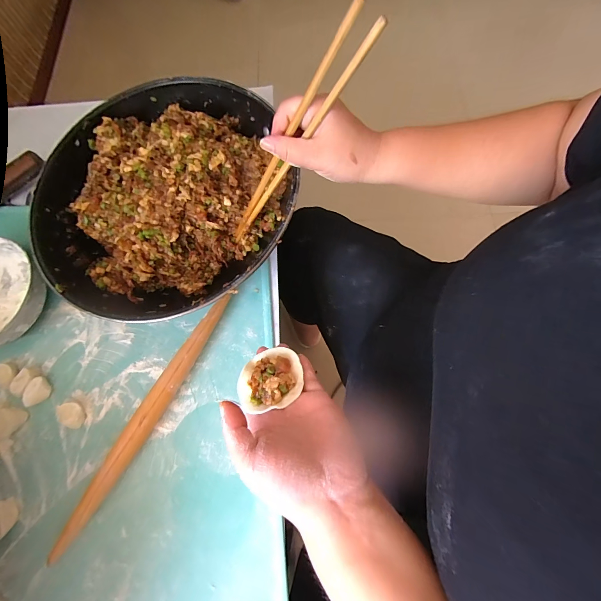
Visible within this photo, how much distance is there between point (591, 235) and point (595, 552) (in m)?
0.142

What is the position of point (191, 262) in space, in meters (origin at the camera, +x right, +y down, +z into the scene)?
(-0.139, -0.048, 0.401)

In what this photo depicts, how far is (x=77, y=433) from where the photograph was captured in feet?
1.204

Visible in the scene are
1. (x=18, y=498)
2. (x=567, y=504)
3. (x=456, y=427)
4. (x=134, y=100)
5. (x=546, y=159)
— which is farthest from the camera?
(x=134, y=100)

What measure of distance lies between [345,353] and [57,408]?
1.195 feet

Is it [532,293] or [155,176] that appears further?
[155,176]

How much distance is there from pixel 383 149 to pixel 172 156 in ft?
0.806

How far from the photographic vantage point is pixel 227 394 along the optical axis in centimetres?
37.6

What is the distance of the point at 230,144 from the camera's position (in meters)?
0.389

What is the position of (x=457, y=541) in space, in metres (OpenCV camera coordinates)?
(0.082, 0.127, 0.165)

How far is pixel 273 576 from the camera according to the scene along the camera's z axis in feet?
1.051

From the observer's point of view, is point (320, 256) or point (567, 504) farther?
point (320, 256)

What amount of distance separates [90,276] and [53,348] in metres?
0.113

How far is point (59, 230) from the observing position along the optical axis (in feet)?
1.270

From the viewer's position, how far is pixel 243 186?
400 millimetres

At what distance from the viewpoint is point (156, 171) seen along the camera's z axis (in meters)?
0.375

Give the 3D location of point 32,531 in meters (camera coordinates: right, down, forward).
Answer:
(-0.290, 0.250, 0.340)

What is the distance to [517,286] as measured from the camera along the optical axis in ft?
0.602

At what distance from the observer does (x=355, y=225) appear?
52.3 centimetres

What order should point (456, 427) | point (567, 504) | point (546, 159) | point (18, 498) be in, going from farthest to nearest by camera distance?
point (18, 498), point (546, 159), point (456, 427), point (567, 504)

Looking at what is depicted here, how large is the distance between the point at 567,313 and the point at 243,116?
1.342ft

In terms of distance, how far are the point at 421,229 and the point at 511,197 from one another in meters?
0.195

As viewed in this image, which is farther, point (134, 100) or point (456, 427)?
point (134, 100)
